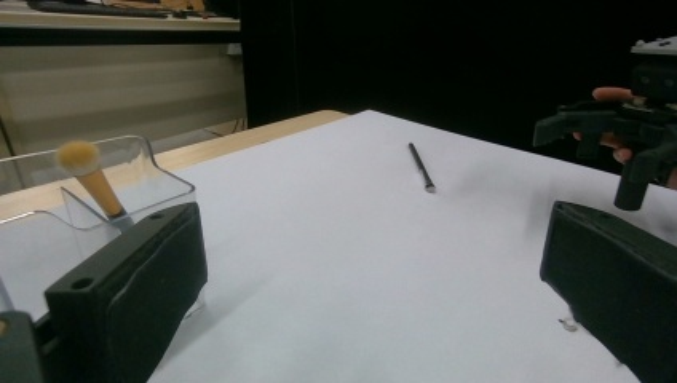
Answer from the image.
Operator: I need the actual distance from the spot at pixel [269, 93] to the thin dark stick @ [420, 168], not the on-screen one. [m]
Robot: 1.17 metres.
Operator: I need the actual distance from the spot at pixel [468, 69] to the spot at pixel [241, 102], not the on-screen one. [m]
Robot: 1.26 metres.
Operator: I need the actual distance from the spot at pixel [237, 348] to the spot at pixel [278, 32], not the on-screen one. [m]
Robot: 1.39 metres.
